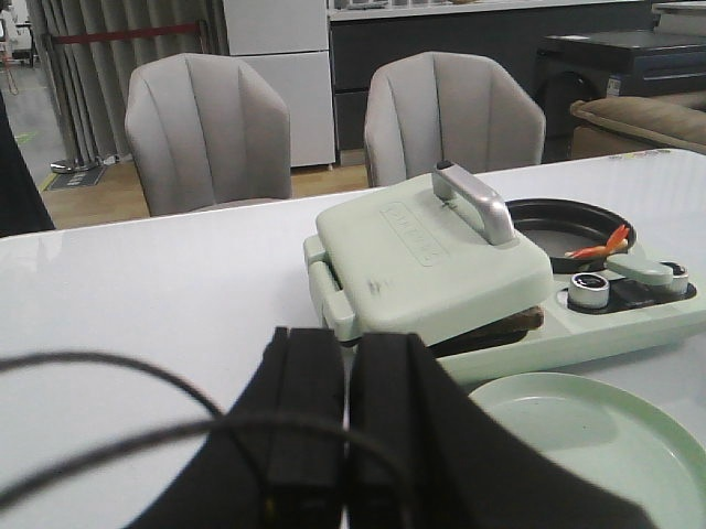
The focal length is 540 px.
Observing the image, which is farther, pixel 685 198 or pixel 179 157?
pixel 179 157

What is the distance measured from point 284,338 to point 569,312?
432mm

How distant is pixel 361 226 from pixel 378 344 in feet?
1.479

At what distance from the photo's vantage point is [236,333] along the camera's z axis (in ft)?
1.925

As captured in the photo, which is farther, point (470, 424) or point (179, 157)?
point (179, 157)

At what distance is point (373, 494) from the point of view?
0.250 feet

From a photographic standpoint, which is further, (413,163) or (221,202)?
(221,202)

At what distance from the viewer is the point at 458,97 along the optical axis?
1.447 m

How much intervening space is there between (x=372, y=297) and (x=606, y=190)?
2.065 feet

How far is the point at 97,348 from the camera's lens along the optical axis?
57.5 centimetres

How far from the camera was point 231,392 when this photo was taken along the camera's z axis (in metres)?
0.502

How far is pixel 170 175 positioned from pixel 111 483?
1313 mm

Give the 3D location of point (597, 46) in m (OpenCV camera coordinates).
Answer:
(0.921, -0.732, 2.065)

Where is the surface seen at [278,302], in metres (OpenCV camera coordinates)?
(-0.089, 0.074, 0.640)

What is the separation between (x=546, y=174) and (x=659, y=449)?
0.662 m

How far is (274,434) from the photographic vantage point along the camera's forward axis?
0.256 ft

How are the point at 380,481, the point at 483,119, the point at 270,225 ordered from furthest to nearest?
1. the point at 483,119
2. the point at 270,225
3. the point at 380,481

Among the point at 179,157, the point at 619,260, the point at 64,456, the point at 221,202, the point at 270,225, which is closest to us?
the point at 64,456

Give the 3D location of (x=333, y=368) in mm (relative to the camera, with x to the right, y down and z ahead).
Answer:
(-4, 23, 99)

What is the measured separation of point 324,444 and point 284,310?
55.2cm

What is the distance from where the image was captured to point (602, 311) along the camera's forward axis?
484 mm

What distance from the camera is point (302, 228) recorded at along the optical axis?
829 millimetres

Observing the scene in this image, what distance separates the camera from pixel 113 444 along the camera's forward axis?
452 mm
